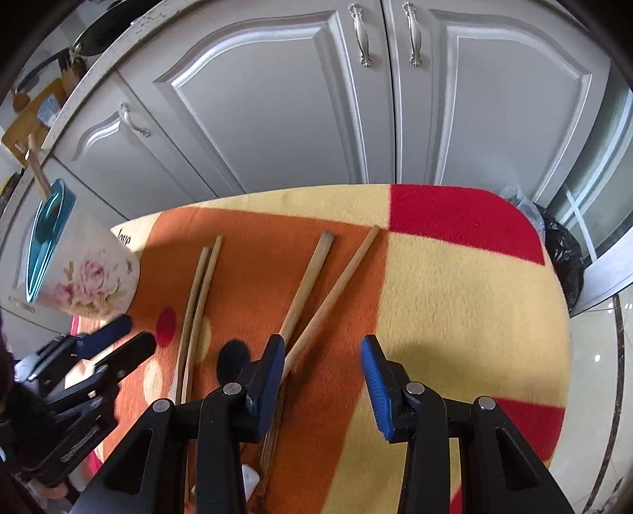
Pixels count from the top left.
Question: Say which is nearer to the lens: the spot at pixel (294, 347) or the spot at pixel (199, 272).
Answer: the spot at pixel (294, 347)

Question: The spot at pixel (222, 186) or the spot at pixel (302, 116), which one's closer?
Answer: the spot at pixel (302, 116)

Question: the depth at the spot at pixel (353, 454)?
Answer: 116 mm

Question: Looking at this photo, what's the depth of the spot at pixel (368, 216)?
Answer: 171 mm

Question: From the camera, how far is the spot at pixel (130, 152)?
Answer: 391 mm

